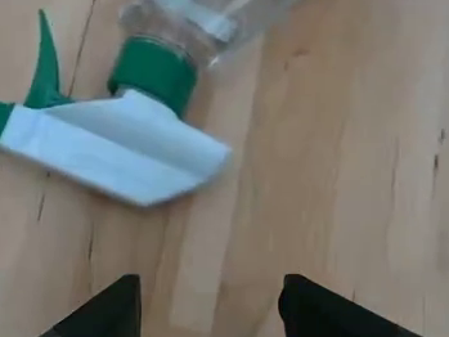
Does the bottle located at column 119, row 143 lie closer than 7.7 inches to the tips of the claw?
Yes
